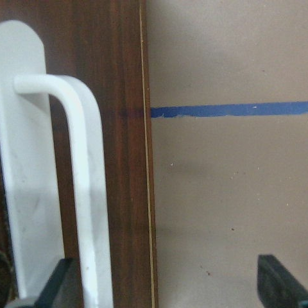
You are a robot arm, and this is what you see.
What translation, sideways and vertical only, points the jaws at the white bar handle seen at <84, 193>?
left: 1.3 inches, up: 1.9 inches
